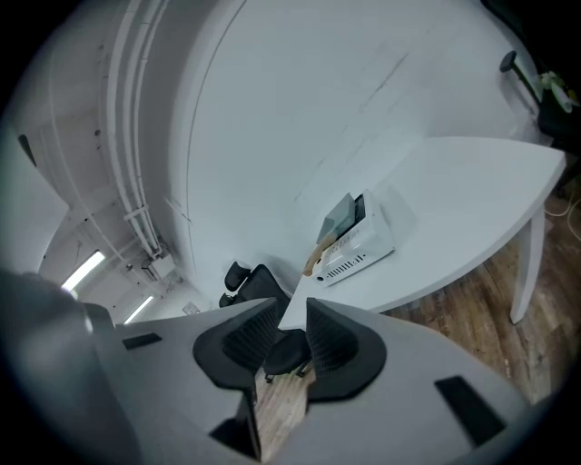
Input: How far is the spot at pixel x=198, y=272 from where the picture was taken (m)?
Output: around 2.859 m
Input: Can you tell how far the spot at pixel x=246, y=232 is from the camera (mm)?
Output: around 1283 mm
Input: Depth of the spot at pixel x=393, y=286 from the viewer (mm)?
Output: around 227 mm
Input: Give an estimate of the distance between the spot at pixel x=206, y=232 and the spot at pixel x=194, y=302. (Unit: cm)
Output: around 411.0 cm
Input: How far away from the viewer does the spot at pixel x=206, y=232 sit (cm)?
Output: around 163.3 cm
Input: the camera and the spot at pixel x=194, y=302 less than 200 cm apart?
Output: no
